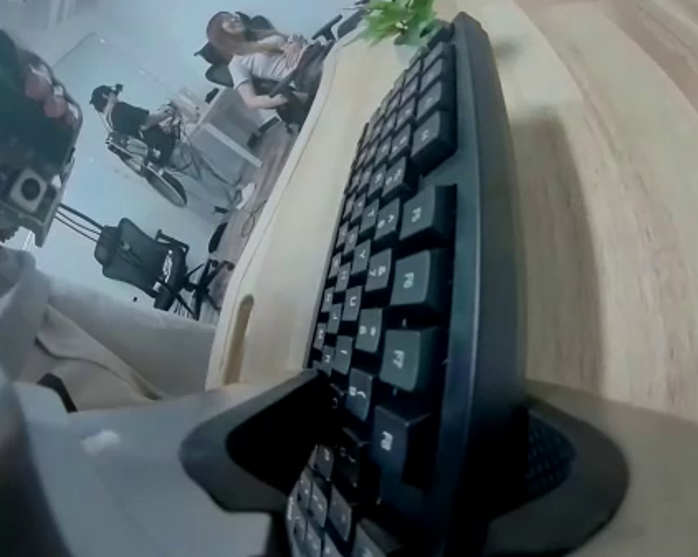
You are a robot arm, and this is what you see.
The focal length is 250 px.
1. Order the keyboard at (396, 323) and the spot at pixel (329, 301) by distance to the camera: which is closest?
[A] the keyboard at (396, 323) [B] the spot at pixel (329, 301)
[A]
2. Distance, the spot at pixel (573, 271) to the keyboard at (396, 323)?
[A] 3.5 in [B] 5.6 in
[A]
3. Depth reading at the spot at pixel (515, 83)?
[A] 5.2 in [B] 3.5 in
[A]
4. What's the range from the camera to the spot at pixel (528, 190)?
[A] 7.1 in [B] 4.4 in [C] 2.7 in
[B]
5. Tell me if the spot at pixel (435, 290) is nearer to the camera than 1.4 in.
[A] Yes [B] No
[B]
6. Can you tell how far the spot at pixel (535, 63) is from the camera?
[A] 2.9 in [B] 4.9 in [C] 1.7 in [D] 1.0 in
[B]
